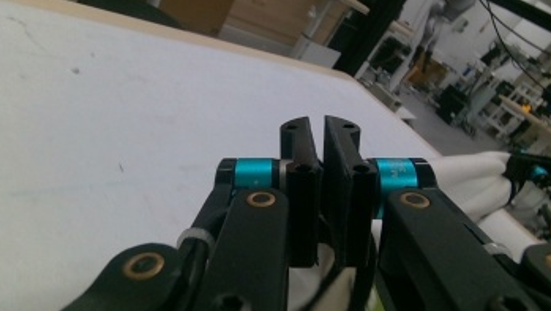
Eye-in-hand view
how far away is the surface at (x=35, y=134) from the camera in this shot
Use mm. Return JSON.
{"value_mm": 191}
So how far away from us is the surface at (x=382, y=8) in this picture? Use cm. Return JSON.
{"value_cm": 130.7}
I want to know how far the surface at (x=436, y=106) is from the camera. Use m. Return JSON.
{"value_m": 4.229}
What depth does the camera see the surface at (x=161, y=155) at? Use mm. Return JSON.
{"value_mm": 230}
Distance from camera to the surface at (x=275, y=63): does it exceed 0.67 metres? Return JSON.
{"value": false}
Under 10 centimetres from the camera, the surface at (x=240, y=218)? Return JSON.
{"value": true}
